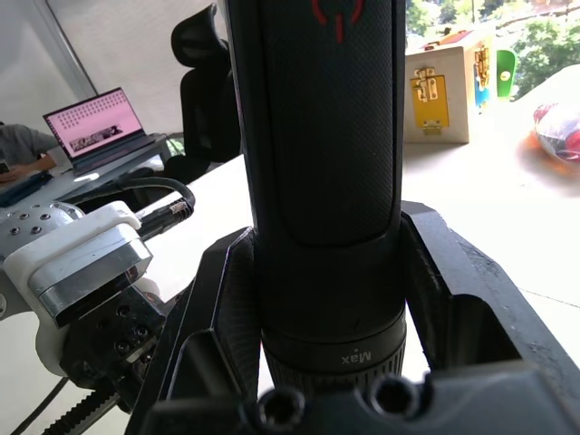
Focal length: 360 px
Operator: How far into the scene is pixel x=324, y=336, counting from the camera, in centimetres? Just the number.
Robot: 7.9
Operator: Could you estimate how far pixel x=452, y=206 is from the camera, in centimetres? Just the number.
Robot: 39.1
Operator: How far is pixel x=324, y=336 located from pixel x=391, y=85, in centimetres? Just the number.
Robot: 5.4
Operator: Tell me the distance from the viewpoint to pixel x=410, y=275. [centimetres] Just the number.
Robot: 7.5
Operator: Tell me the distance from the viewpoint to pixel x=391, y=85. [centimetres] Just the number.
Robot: 6.5
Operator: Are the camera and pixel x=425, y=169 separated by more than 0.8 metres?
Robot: No.
